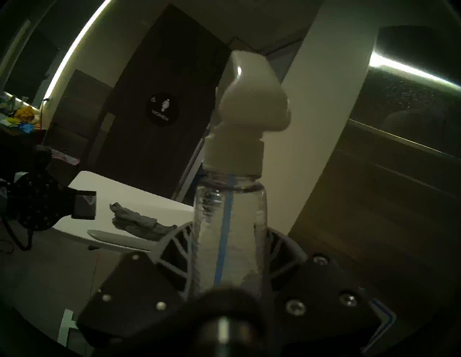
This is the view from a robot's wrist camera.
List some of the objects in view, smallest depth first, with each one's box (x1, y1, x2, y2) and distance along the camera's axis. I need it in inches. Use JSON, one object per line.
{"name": "gray cloth", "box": [110, 202, 177, 241], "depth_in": 21.0}
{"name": "dark brown door", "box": [91, 5, 230, 198], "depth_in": 60.3}
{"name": "black restroom sign", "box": [146, 92, 178, 125], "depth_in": 60.9}

